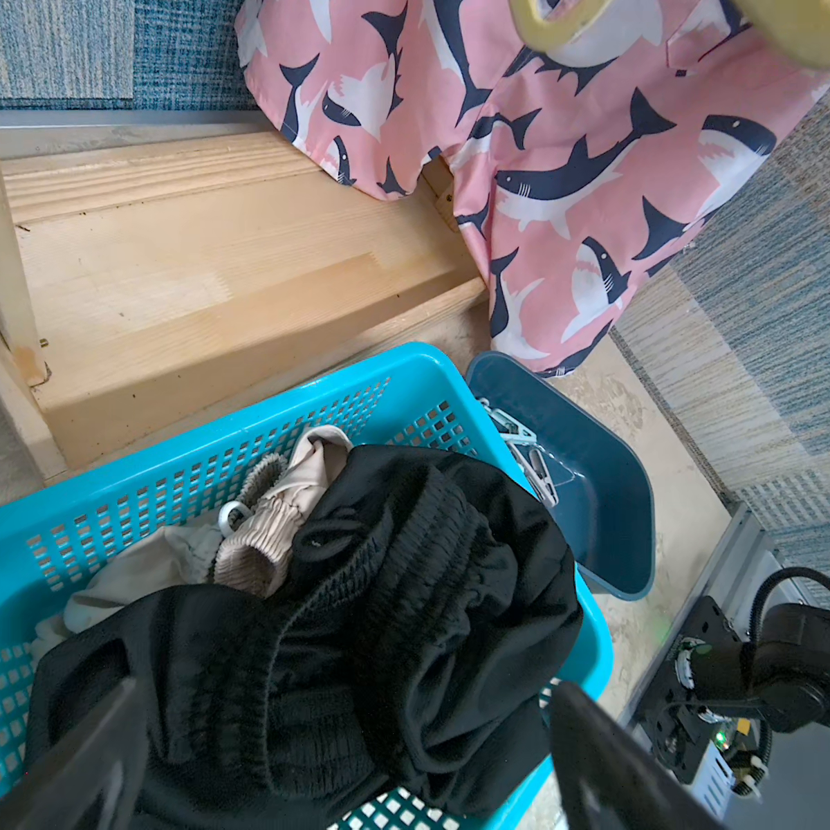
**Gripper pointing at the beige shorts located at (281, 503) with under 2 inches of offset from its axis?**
No.

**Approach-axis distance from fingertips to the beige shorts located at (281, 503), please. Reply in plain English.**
Moving straight along its axis, the tool tip reaches the level of the beige shorts located at (281, 503) after 15.0 centimetres.

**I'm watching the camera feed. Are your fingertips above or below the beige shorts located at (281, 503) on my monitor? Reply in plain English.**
The fingertips appear below the beige shorts located at (281, 503) in the image.

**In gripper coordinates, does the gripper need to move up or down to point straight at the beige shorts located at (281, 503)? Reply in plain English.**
For pointing at the beige shorts located at (281, 503), the required vertical shift in gripper coordinates is down.

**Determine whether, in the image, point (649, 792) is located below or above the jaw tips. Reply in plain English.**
Point (649, 792) appears below the jaw tips in the image.

